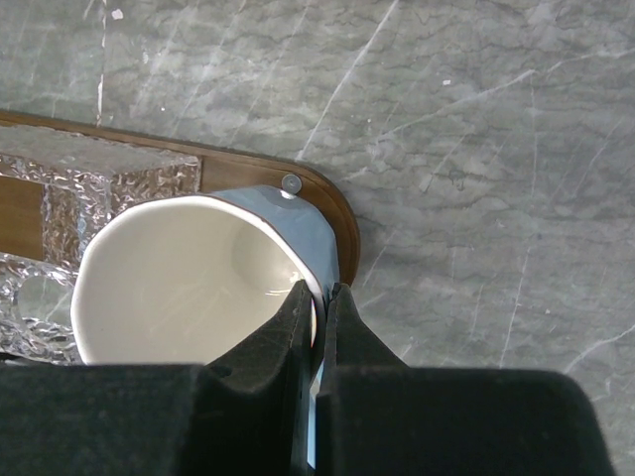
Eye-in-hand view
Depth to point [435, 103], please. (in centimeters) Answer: About 24.3 centimeters.
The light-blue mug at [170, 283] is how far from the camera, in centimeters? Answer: Roughly 17.1 centimeters.
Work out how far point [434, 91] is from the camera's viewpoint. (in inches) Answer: 9.5 inches, roughly.
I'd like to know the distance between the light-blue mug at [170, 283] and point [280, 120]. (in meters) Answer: 0.133 meters
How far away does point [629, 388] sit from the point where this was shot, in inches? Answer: Estimated at 10.3 inches.
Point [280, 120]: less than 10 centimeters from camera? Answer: No
